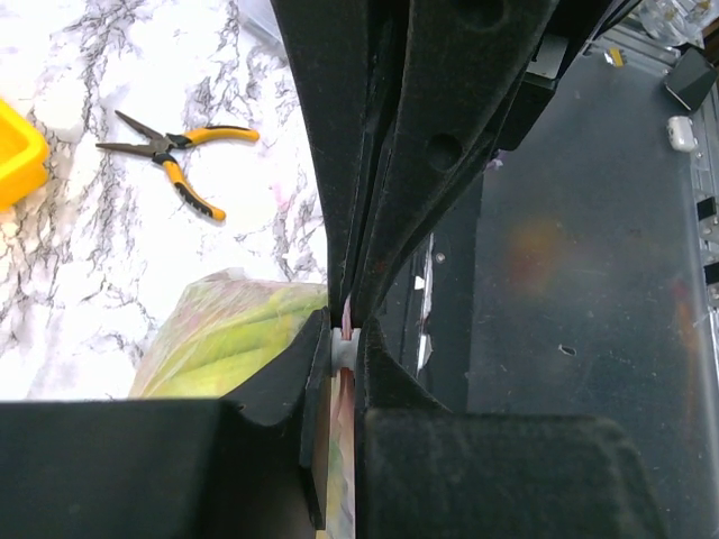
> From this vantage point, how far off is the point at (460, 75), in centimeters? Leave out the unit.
7.9
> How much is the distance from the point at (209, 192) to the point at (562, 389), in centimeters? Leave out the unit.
46.5
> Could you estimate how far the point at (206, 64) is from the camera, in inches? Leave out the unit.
20.3
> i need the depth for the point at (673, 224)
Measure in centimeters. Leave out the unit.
66.1
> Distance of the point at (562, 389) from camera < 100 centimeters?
yes
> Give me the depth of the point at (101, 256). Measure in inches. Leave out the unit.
16.6
